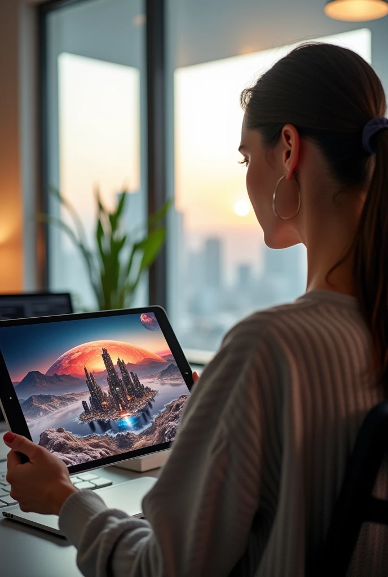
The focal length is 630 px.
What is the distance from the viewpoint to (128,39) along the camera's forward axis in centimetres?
397

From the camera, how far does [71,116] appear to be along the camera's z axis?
14.5 ft

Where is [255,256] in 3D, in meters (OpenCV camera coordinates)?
(0.31, -0.17, 3.25)

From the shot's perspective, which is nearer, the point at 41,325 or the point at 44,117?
the point at 41,325

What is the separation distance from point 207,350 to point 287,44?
164cm

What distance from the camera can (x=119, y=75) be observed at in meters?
3.99

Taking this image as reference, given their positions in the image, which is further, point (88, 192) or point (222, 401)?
point (88, 192)

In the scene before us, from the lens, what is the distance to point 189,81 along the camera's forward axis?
3.60 meters

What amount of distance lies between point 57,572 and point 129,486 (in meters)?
0.35

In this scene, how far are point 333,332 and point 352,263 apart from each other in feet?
0.39

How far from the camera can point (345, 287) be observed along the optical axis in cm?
83

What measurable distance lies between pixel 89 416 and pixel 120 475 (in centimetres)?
30

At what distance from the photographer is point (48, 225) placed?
15.3 feet

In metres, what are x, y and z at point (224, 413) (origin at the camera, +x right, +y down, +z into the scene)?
(0.03, 0.14, 0.71)

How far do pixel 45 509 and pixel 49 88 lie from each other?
4192mm

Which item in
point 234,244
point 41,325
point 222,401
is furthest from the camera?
point 234,244

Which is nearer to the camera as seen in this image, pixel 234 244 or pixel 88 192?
pixel 234 244

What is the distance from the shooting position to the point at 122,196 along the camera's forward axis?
12.1ft

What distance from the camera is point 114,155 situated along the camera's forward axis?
4.05 m

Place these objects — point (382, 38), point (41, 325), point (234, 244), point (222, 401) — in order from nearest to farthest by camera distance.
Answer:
point (222, 401), point (41, 325), point (382, 38), point (234, 244)

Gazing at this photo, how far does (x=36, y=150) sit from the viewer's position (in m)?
4.61

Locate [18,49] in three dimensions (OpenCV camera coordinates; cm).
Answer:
(-124, -169, 449)

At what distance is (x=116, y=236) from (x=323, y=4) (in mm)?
1676
